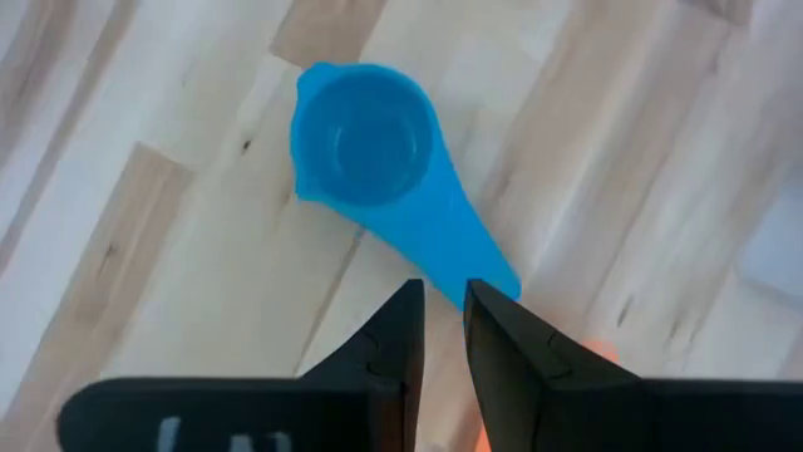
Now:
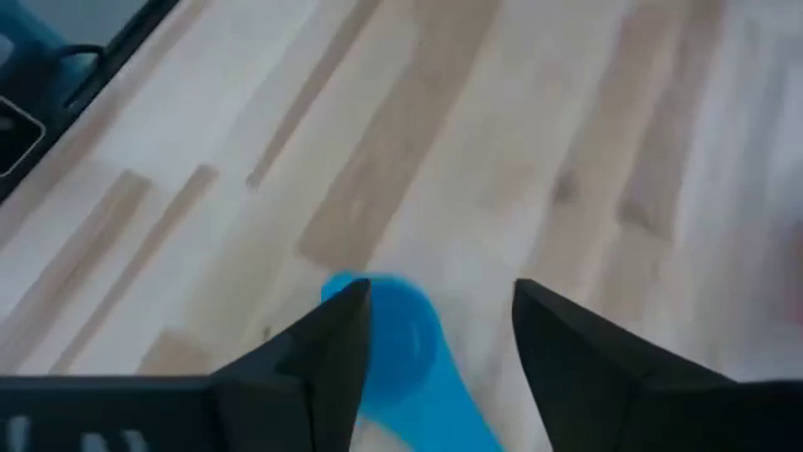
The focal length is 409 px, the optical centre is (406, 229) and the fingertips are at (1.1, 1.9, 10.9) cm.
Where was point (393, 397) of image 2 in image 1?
[384, 205]
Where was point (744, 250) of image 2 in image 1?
out of view
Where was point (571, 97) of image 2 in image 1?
out of view
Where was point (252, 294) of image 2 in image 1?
[227, 101]
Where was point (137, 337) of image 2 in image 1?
[110, 154]
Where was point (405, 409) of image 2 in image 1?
[399, 220]
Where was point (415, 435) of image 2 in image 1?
[414, 249]
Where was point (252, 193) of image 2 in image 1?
out of view
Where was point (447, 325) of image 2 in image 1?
[448, 130]
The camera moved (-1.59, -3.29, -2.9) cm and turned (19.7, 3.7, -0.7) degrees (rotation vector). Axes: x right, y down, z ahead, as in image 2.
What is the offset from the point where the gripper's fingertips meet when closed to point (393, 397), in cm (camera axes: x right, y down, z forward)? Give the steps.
Same point in image 1: (384, 205)
Lens distortion: small
Without the rotation = (384, 205) rotated by (-19.7, -3.7, 0.7) degrees = (355, 349)
Shift in y = 349 - 397 = -48 px
Pixels from centre = 349 - 229 = 120 px
Depth = (focal length * move down - pixels from centre * move ahead) / shift = (409 * (-3.29) - 120 * (-2.9)) / (-48) = (-1345.61 - (-348)) / (-48) = -997.61 / (-48) = 20.8 cm
Right of the camera = (x - centre x) * depth / focal length = (393 - 406) * 20.8 / 409 = -0.7 cm
Down from the camera = (y - centre y) * depth / focal length = (397 - 229) * 20.8 / 409 = 8.5 cm
From the fingertips = (right, down, depth) - fingertips = (-0.7, 8.5, 20.8) - (1.1, 1.9, 10.9) = (-1.8, 6.6, 9.9) cm
Is that point where the fingertips would close? no
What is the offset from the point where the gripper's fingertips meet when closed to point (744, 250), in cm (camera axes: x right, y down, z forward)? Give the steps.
Same point in image 1: out of view, so can't triangulate
Depth ~ 26.8 cm
Right of the camera ~ 22.5 cm
Down from the camera ~ 1.4 cm
From the fingertips = (right, down, depth) - fingertips = (22.5, 1.4, 26.8) - (1.1, 1.9, 10.9) = (21.4, -0.5, 15.9) cm
Is that point where the fingertips would close? no
